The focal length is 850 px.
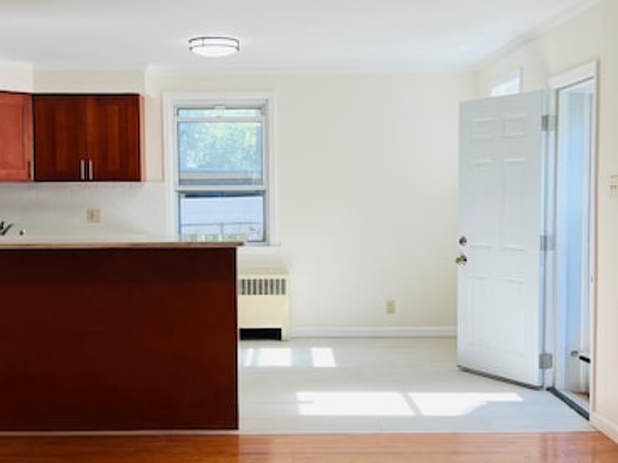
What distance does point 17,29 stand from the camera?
5192 millimetres

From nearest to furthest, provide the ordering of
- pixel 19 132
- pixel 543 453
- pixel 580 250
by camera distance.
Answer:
pixel 543 453
pixel 580 250
pixel 19 132

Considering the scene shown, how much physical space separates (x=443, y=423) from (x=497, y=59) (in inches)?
122

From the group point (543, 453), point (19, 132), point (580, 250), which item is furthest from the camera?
point (19, 132)

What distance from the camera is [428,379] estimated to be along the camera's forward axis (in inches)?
226

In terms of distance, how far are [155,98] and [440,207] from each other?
2.61 metres

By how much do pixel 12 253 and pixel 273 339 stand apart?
3147 mm

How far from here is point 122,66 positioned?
680 centimetres

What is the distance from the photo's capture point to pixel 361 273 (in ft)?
24.0

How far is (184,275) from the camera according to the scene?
4.45m

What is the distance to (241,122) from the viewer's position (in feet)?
24.1

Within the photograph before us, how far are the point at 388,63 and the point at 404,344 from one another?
7.55 feet

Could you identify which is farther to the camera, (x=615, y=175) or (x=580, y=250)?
(x=580, y=250)

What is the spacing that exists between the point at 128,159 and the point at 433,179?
2.58 metres

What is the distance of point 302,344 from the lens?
696cm

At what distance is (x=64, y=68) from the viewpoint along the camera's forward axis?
6.77m

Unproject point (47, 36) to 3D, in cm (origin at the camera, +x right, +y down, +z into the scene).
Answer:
(-170, -127, 545)

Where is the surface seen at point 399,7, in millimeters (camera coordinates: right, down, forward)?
(507, -1254, 4790)

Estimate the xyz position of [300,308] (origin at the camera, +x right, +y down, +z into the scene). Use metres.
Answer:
(-0.07, 0.67, 7.29)

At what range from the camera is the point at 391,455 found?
4112 millimetres

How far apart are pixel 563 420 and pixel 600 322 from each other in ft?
2.03

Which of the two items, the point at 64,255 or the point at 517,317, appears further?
the point at 517,317

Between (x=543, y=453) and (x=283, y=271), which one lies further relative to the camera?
(x=283, y=271)
